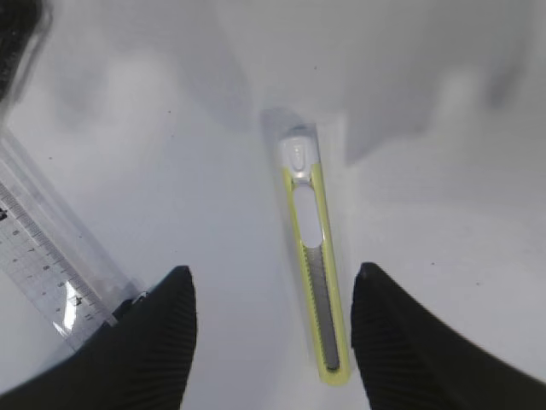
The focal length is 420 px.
Distance from the claw tips to the slim yellow-green utility knife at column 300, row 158 is estimated at 5.5cm.
